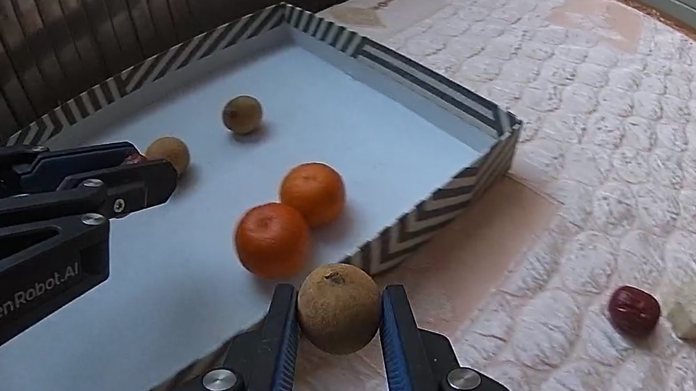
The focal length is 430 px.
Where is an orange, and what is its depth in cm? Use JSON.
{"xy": [271, 235], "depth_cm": 17.6}
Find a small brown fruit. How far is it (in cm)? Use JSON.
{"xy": [336, 300], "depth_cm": 10.7}
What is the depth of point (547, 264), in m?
0.18
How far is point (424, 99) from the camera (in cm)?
25.5
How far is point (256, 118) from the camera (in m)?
0.26
